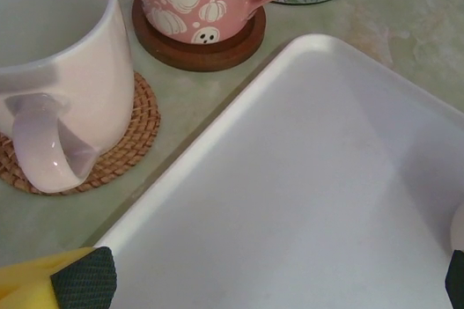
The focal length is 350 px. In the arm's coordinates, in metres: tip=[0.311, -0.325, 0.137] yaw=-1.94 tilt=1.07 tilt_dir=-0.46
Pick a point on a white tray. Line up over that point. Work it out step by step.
White tray: pixel (294, 231)
Spot straight below the gripper: (246, 296)
Offset right in the picture ≈ 0.028 m
Offset up in the picture ≈ 0.039 m
Picture right, in the arm's axes = (cos(yaw), sin(yaw)) = (cos(-1.94), sin(-1.94)) = (-0.361, -0.933)
Picture up, in the arm's axes = (-sin(yaw), cos(yaw)) = (0.933, -0.361)
Move = offset right × picture right + offset up × picture up = 0.028 × (-0.361, -0.933) + 0.039 × (0.933, -0.361) = (0.026, -0.040) m
New position = tip + move = (0.311, -0.325) + (0.026, -0.040) = (0.337, -0.365) m
Distance to move = √(0.026² + (-0.040)²) = 0.048 m
Lined up already (within 0.02 m)? 0.048 ≥ 0.02, so no
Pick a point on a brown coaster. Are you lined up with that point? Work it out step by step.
Brown coaster: pixel (131, 149)
Spot straight below the gripper: (246, 296)
Offset right in the picture ≈ -0.081 m
Offset up in the picture ≈ 0.084 m
Picture right, in the arm's axes = (cos(yaw), sin(yaw)) = (cos(-1.94), sin(-1.94)) = (-0.361, -0.933)
Picture up, in the arm's axes = (-sin(yaw), cos(yaw)) = (0.933, -0.361)
Move = offset right × picture right + offset up × picture up = -0.081 × (-0.361, -0.933) + 0.084 × (0.933, -0.361) = (0.108, 0.045) m
New position = tip + move = (0.311, -0.325) + (0.108, 0.045) = (0.419, -0.280) m
Distance to move = √(0.108² + 0.045²) = 0.117 m
Lined up (within 0.02 m)? 0.117 ≥ 0.02, so no
